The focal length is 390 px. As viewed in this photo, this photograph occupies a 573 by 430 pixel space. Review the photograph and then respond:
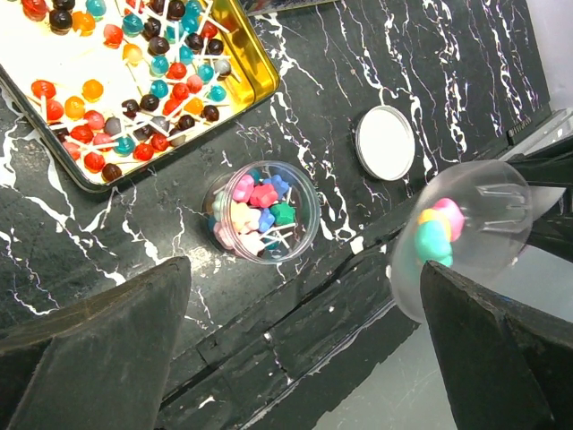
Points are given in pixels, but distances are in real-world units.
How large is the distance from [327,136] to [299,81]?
0.063m

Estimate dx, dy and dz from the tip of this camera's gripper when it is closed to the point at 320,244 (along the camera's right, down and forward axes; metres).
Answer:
(0.029, 0.011, 0.253)

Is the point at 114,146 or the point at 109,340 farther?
the point at 114,146

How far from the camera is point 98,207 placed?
0.992ft

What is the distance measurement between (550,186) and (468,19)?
448 millimetres

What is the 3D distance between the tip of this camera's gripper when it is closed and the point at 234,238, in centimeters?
15.0

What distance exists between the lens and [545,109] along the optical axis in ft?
2.106

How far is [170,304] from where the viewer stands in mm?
130

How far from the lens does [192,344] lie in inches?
13.27

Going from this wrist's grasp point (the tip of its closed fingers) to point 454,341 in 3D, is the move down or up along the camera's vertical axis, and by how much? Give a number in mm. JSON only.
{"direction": "down", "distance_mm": 19}

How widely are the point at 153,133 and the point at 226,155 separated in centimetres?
6.7

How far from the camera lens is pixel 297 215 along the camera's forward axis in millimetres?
353

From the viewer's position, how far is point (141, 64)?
0.312 m

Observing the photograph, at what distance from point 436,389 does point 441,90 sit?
15.42 inches

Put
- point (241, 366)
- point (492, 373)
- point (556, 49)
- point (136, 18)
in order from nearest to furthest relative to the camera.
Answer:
point (492, 373) → point (136, 18) → point (241, 366) → point (556, 49)

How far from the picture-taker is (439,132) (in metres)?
0.497

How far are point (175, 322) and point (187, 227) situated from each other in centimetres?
20.7

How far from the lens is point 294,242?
34.5 cm

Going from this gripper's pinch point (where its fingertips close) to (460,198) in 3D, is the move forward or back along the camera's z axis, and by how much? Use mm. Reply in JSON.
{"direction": "forward", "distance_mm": 35}

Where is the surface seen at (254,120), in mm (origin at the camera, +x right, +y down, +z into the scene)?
(-29, -89, 367)

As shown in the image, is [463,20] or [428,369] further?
[463,20]

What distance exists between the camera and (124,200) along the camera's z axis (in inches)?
12.24

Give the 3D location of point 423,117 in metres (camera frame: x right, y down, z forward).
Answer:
(0.175, -0.123, 0.482)

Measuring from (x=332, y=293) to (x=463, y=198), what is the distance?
0.820ft

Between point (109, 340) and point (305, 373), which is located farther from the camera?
point (305, 373)

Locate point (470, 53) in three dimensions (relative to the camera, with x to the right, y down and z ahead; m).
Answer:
(0.261, -0.229, 0.532)

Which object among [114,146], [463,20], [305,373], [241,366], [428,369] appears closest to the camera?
[114,146]
